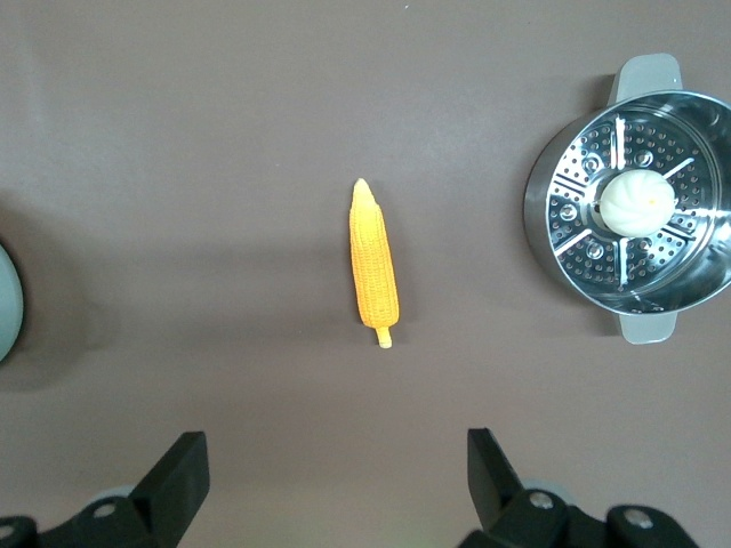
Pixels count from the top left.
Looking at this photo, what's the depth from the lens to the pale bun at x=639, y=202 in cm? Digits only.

50

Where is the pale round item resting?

In the metal steamer pot

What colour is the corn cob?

Yellow

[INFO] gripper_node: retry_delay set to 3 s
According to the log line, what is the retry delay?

The retry delay is 3 s.

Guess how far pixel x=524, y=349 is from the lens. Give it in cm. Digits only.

58

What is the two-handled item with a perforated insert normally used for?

Steaming food

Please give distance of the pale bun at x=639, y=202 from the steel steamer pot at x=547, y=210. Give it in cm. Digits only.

12

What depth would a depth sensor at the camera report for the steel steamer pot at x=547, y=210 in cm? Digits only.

47

